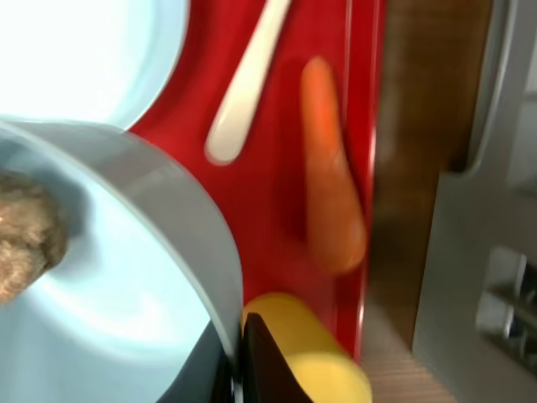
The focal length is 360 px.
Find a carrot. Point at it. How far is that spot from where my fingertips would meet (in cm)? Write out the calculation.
Where the fingertips would meet: pixel (236, 331), depth ≈ 9.5 cm
Carrot: pixel (335, 217), depth ≈ 22.2 cm
Ahead = object depth - fingertip depth = 22.2 - 9.5 = 12.7 cm
Right of the fingertips ≈ 5.9 cm
Down from the fingertips ≈ -2.4 cm
Total distance = sqrt(ahead^2 + right^2 + down^2) = sqrt(12.7^2 + 5.9^2 + (-2.4)^2) = 14.2 cm
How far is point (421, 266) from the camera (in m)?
0.28
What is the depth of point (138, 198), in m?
0.07
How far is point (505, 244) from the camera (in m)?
0.21
